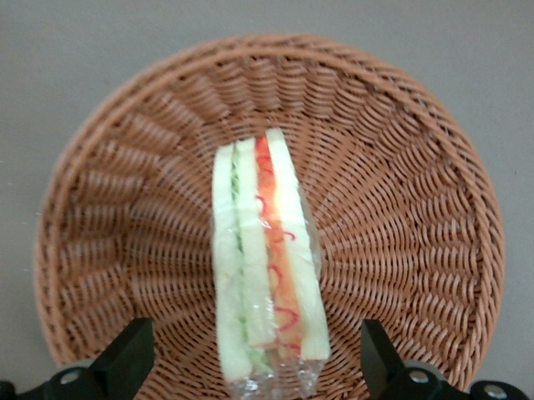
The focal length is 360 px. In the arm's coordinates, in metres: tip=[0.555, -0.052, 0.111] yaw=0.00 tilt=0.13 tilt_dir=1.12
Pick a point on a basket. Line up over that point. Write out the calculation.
Basket: at (411, 216)
Spot straight below the gripper: (259, 325)
Error right in the image ≈ 0.113 m
Error up in the image ≈ 0.042 m
Image right, in the arm's axes = (cos(yaw), sin(yaw)) = (cos(0.00), sin(0.00)) = (1.000, 0.000)
Image up, in the arm's axes = (-sin(yaw), cos(yaw)) = (0.000, 1.000)
Move = error right × image right + error up × image up = 0.113 × (1.000, 0.000) + 0.042 × (0.000, 1.000) = (0.113, 0.042) m
Target = tip + move = (0.555, -0.052) + (0.113, 0.042) = (0.668, -0.010) m
Length of the move = √(0.113² + 0.042²) = 0.121 m
Lined up before moving (within 0.02 m)? 0.121 ≥ 0.02, so no
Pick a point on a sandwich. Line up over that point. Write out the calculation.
Sandwich: at (262, 268)
Spot straight below the gripper: (259, 325)
Error right in the image ≈ 0.002 m
Error up in the image ≈ 0.027 m
Image right, in the arm's axes = (cos(yaw), sin(yaw)) = (cos(0.00), sin(0.00)) = (1.000, 0.000)
Image up, in the arm's axes = (-sin(yaw), cos(yaw)) = (0.000, 1.000)
Move = error right × image right + error up × image up = 0.002 × (1.000, 0.000) + 0.027 × (0.000, 1.000) = (0.002, 0.027) m
Target = tip + move = (0.555, -0.052) + (0.002, 0.027) = (0.557, -0.025) m
Length of the move = √(0.002² + 0.027²) = 0.027 m
Lined up before moving (within 0.02 m)? 0.027 ≥ 0.02, so no
